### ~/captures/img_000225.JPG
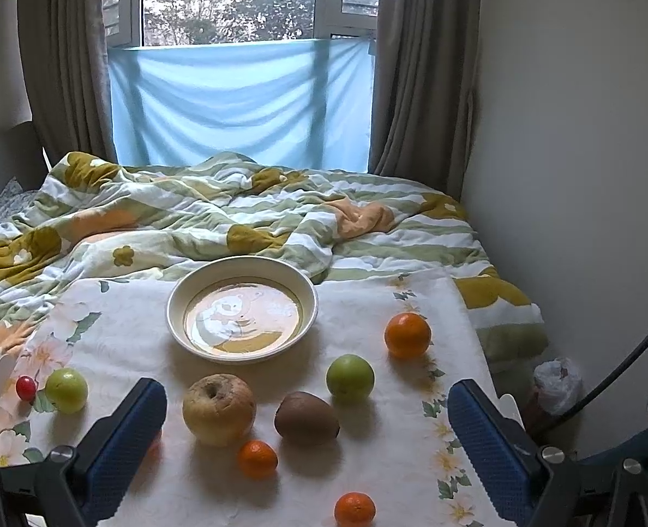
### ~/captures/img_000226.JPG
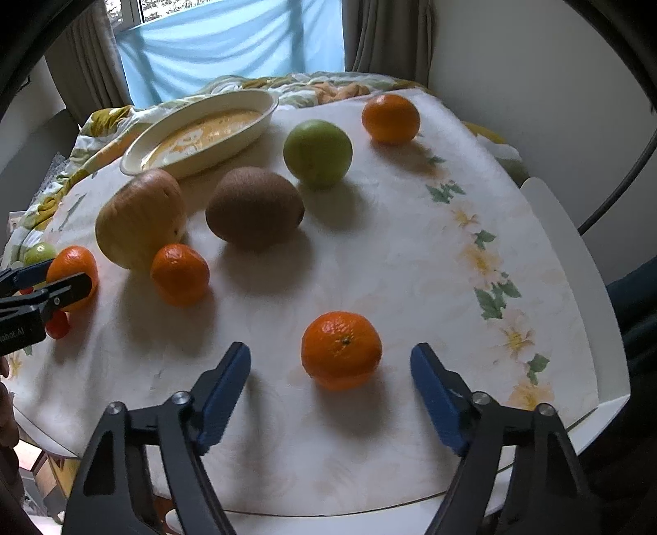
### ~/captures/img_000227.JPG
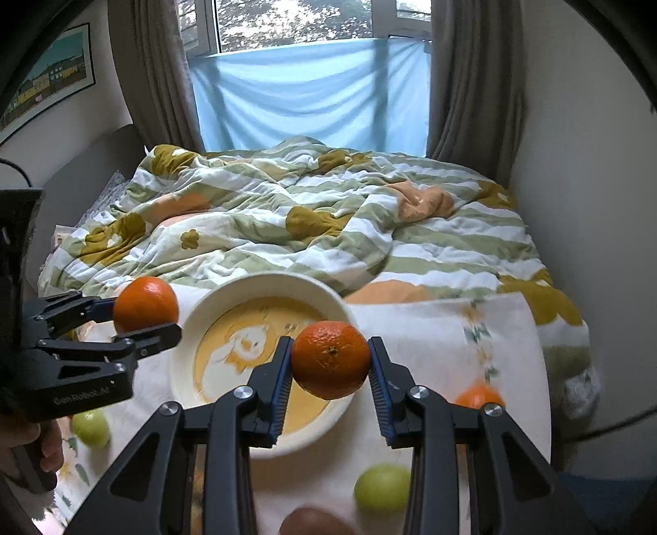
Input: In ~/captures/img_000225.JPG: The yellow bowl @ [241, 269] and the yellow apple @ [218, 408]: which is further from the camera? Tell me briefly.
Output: Looks like the yellow bowl.
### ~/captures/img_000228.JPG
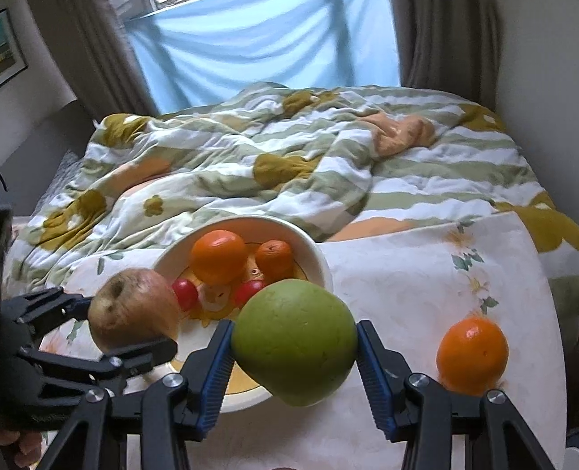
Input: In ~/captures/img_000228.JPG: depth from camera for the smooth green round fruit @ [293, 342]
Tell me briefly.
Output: Looks like 9.0 cm.
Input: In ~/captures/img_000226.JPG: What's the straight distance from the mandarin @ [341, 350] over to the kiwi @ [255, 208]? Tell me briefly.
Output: Straight line: 9.1 cm.
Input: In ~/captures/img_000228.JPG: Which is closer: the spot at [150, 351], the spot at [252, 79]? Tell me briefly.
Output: Closer: the spot at [150, 351]
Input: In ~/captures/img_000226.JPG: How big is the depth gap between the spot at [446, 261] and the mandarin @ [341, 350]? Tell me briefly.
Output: The spot at [446, 261] is 5.2 cm farther back.
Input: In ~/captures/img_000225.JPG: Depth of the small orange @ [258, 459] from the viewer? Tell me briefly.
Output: That's 25.5 cm.
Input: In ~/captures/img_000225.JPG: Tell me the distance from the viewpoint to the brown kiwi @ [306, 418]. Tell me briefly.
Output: 29.1 cm from the camera.
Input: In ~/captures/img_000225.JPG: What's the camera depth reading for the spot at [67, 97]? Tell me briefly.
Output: Depth: 107.2 cm.
